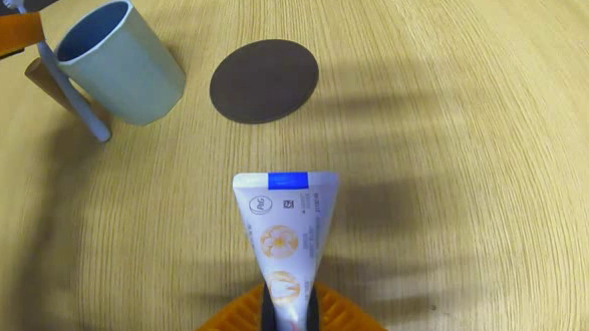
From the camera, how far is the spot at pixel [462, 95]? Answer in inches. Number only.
8.3
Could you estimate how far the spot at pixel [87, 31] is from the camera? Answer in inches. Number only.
8.3
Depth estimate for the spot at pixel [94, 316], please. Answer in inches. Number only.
7.4
